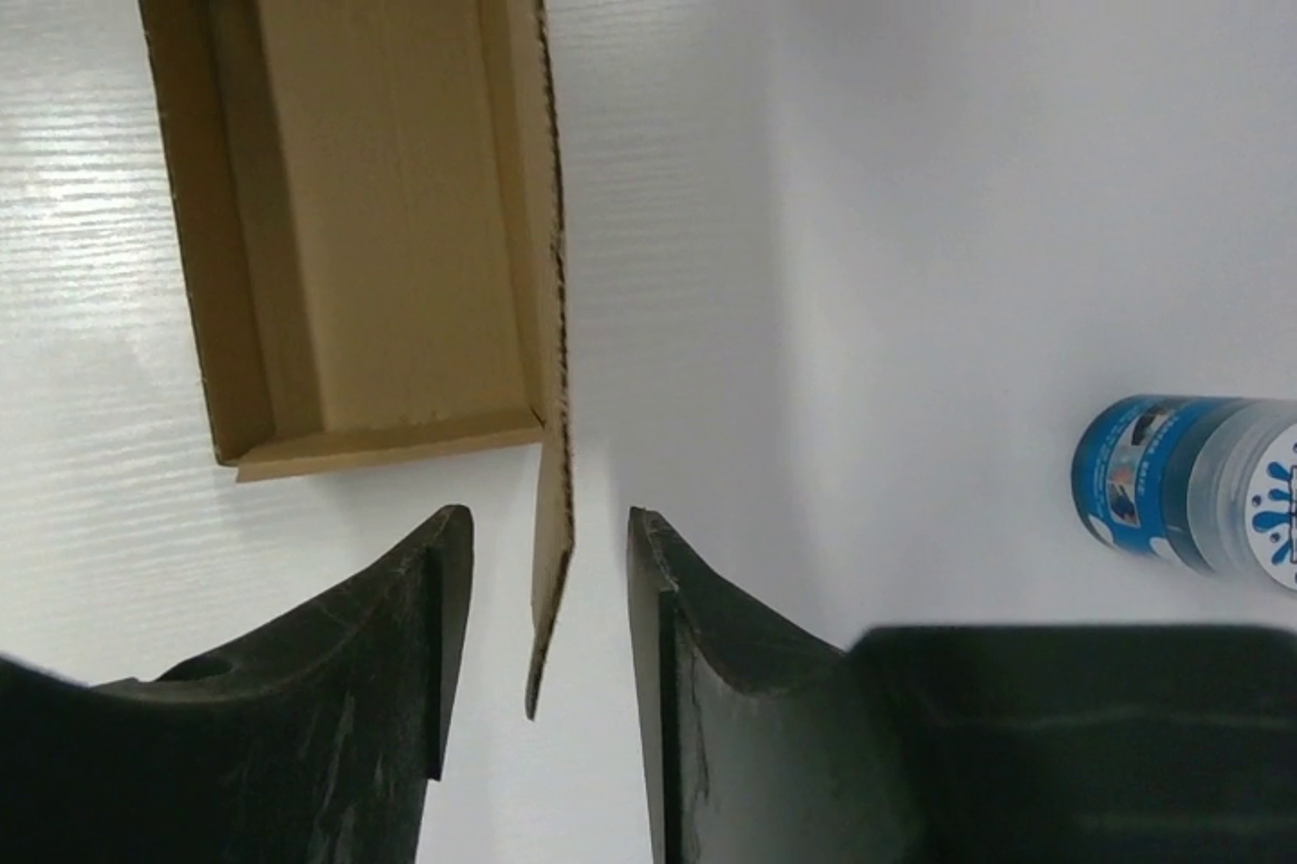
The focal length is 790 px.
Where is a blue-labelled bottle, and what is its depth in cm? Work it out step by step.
Position in the image: (1200, 487)
Opposite edges: (1198, 570), (1202, 397)
Size in the image = √((1202 − 1198)² + (570 − 397)²) = 173 px
Physical size ≈ 6.1 cm
Depth = focal length × physical size ÷ size in the image = 790 × 6.1 ÷ 173 = 27.9 cm
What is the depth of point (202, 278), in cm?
23.7
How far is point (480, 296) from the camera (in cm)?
27.2
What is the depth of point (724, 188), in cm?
28.1
